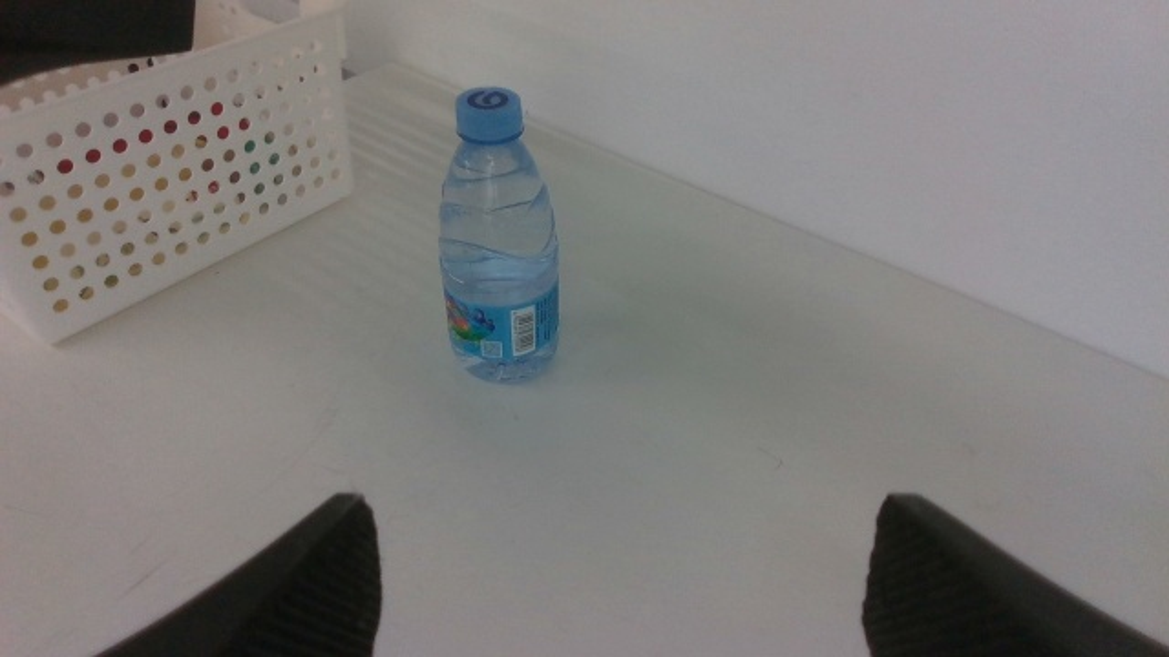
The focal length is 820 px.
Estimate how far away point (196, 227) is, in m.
0.541
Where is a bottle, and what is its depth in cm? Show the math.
Pixel: (497, 230)
Edge pixels: (441, 234), (556, 234)
Size in the image = 556 - 441 = 115 px
Actual size: about 6.0 cm
Depth = focal length * actual size / size in the image = 820 * 6.0 / 115 = 42.8 cm
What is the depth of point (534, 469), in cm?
44.1
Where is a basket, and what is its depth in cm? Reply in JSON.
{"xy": [172, 154], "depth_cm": 50.2}
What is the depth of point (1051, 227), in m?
0.505
